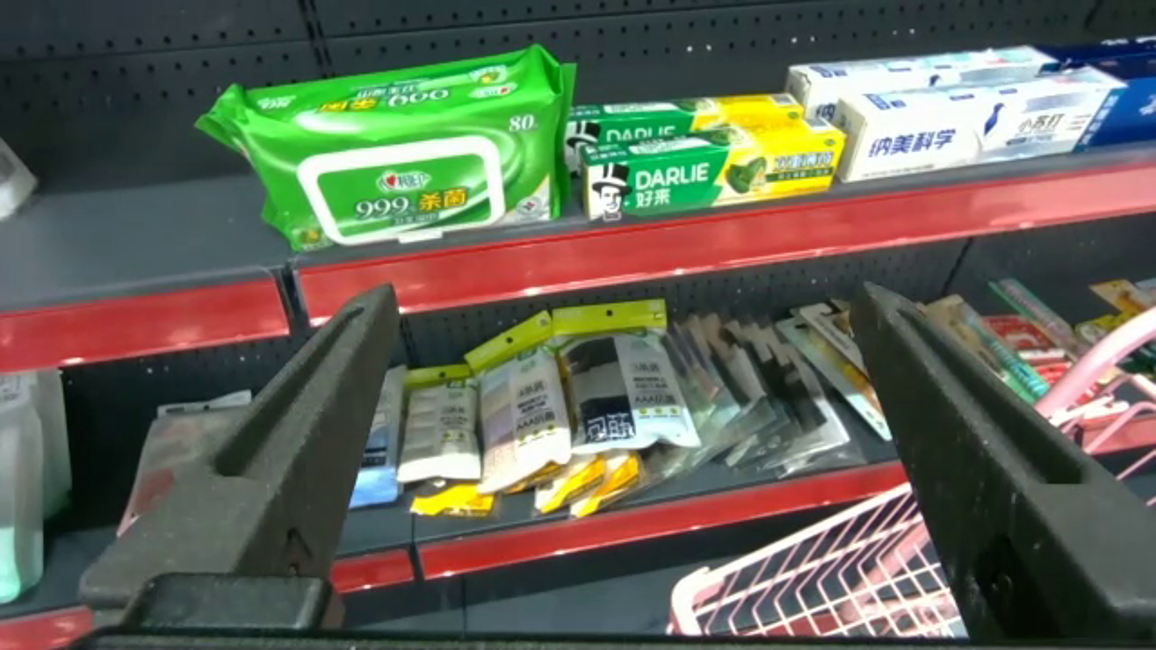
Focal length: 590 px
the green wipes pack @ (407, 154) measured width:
105 millimeters
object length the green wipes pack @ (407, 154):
186 millimeters
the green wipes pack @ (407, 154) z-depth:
349 millimeters
